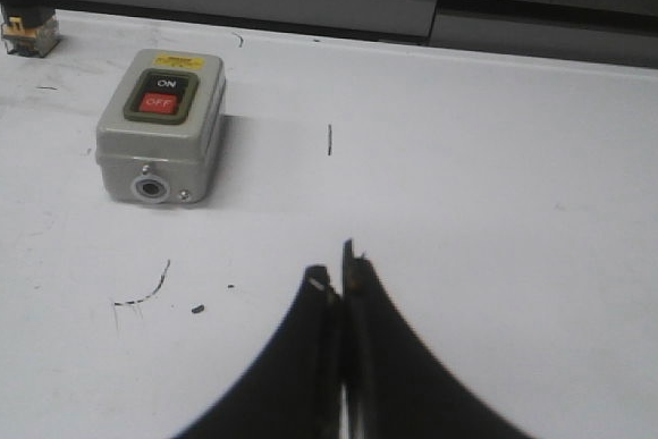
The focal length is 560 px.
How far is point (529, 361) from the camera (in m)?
0.268
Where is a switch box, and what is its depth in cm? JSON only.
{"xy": [160, 125], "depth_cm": 30.1}
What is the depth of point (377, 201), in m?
0.349
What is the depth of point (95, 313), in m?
0.262
